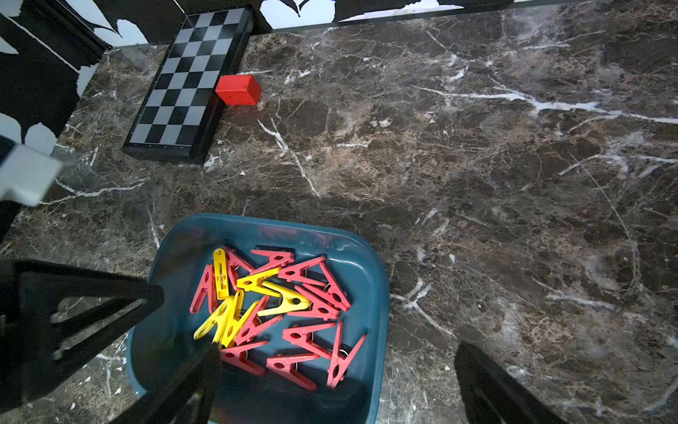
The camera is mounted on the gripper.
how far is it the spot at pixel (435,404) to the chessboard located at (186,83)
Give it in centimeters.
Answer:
Approximately 51.9 centimetres
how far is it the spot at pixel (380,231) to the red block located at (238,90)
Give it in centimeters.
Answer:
Approximately 28.6 centimetres
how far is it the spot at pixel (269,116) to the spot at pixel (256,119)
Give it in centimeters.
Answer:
Approximately 2.2 centimetres
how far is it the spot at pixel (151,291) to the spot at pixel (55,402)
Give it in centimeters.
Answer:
Approximately 29.4 centimetres
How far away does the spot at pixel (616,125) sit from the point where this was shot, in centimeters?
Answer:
Approximately 24.6 centimetres
